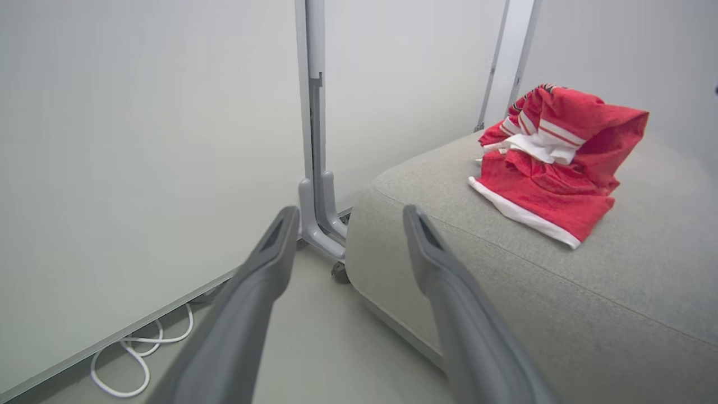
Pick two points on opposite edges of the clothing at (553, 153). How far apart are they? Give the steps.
Actual size ~ 17.3 cm
Edges: (524, 223), (580, 92)
Size in the image = sqrt((580 - 524)**2 + (223 - 92)**2) = 142 px
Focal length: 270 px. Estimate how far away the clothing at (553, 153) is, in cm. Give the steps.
Distance from the camera = focal length * actual size / size in the image = 270 * 17.3 / 142 = 32.9 cm
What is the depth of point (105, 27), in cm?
35.8
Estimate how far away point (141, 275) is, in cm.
50.7
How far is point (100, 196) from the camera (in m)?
0.421
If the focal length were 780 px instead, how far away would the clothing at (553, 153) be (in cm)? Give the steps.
Distance from the camera = focal length * actual size / size in the image = 780 * 17.3 / 142 = 95.0 cm
